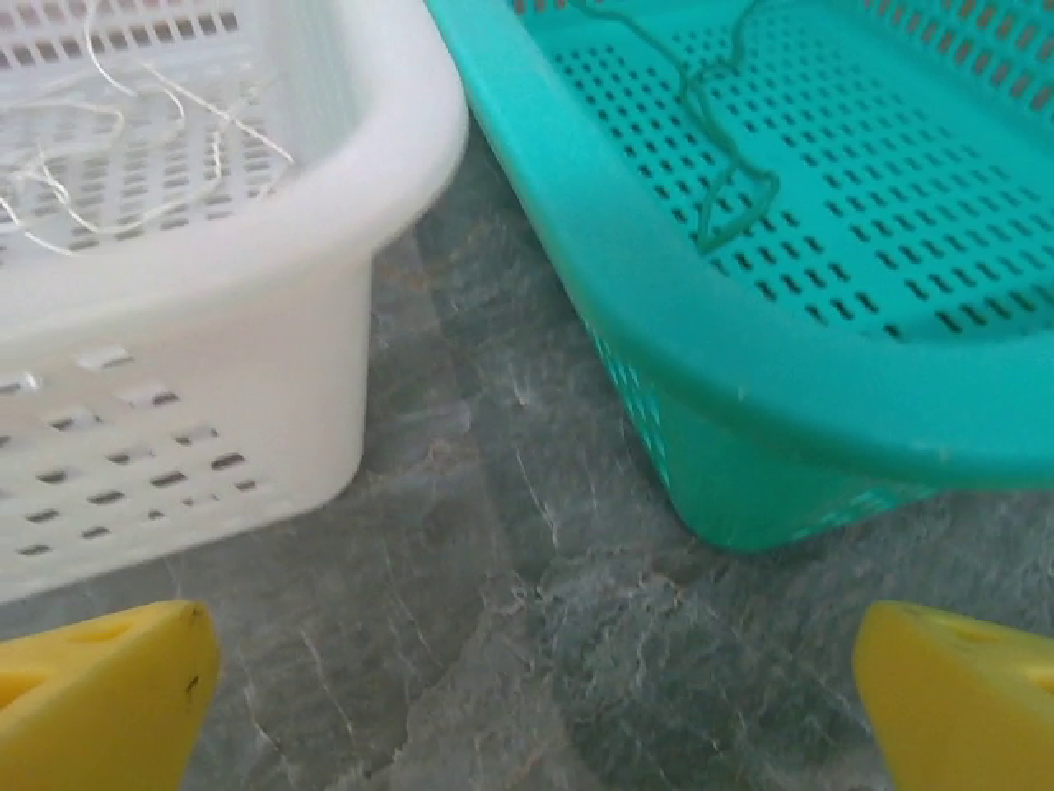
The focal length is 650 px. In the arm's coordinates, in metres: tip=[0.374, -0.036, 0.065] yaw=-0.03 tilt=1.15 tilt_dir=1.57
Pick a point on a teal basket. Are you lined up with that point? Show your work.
Teal basket: pixel (825, 369)
Spot straight below the gripper: (552, 718)
Error right in the picture: about 0.028 m
Error up in the picture: about 0.003 m
Picture right, in the arm's axes = (cos(yaw), sin(yaw)) = (cos(-0.03), sin(-0.03)) = (1.000, -0.030)
Picture up, in the arm's axes = (-sin(yaw), cos(yaw)) = (0.030, 1.000)
Move = error right * picture right + error up * picture up = 0.028 * (1.000, -0.030) + 0.003 * (0.030, 1.000) = (0.028, 0.002) m
New position = tip + move = (0.374, -0.036) + (0.028, 0.002) = (0.402, -0.034) m
Distance to move = sqrt(0.028^2 + 0.002^2) = 0.028 m
Lined up (within 0.02 m)? 0.028 >= 0.02, so no
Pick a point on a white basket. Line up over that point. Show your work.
White basket: pixel (185, 361)
Spot straight below the gripper: (552, 718)
Error right in the picture: about -0.044 m
Error up in the picture: about 0.025 m
Picture right, in the arm's axes = (cos(yaw), sin(yaw)) = (cos(-0.03), sin(-0.03)) = (1.000, -0.030)
Picture up, in the arm's axes = (-sin(yaw), cos(yaw)) = (0.030, 1.000)
Move = error right * picture right + error up * picture up = -0.044 * (1.000, -0.030) + 0.025 * (0.030, 1.000) = (-0.043, 0.026) m
New position = tip + move = (0.374, -0.036) + (-0.043, 0.026) = (0.331, -0.010) m
Distance to move = sqrt((-0.043)^2 + 0.026^2) = 0.050 m
Lined up before the move (within 0.02 m)? 0.050 >= 0.02, so no
